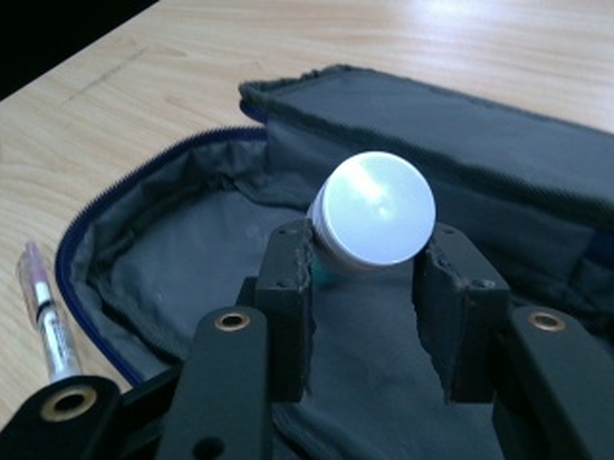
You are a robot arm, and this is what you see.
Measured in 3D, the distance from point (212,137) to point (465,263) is 16 centimetres.
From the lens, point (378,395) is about 15 centimetres away.
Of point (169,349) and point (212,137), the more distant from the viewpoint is point (212,137).
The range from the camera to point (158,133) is 30 centimetres.
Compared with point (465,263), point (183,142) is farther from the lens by 13 centimetres.
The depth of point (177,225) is 21 centimetres.
